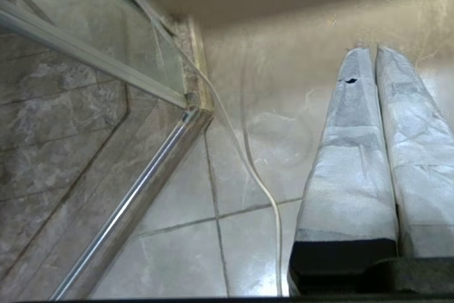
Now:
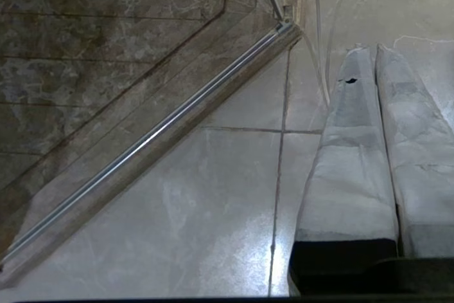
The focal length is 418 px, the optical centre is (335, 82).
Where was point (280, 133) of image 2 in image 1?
[215, 220]
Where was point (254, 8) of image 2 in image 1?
[157, 103]
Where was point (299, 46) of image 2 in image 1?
[213, 127]
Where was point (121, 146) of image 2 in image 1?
[51, 285]
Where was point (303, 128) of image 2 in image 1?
[236, 208]
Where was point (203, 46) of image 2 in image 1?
[115, 154]
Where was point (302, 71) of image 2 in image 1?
[222, 150]
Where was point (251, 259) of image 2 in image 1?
out of view
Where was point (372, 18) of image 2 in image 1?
[279, 79]
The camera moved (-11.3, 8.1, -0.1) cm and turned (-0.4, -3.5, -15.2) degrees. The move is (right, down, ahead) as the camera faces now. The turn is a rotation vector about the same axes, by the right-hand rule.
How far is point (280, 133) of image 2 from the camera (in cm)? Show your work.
Match in image 1: (215, 220)
Lens distortion: small
With the camera's turn undone = (215, 220) rotated by (0.4, 3.5, 15.2) degrees = (211, 182)
Shift in x = 211 − 280 = -69 px
Pixels from centre = 211 − 335 = -124 px
Depth = (focal length × move right − pixels from centre × move ahead) ÷ shift = (418 × (-11.3) − (-124) × (-0.1)) ÷ (-69) = (-4723.4 − 12.4) ÷ (-69) = -4735.8 ÷ (-69) = 68.6 cm
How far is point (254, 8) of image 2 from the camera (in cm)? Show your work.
Match in image 1: (157, 103)
Lens distortion: small
With the camera's turn undone = (157, 103) rotated by (0.4, 3.5, 15.2) degrees = (187, 57)
Shift in x = 187 − 254 = -67 px
Pixels from centre = 187 − 335 = -148 px
Depth = (focal length × move right − pixels from centre × move ahead) ÷ shift = (418 × (-11.3) − (-148) × (-0.1)) ÷ (-67) = (-4723.4 − 14.8) ÷ (-67) = -4738.2 ÷ (-67) = 70.7 cm
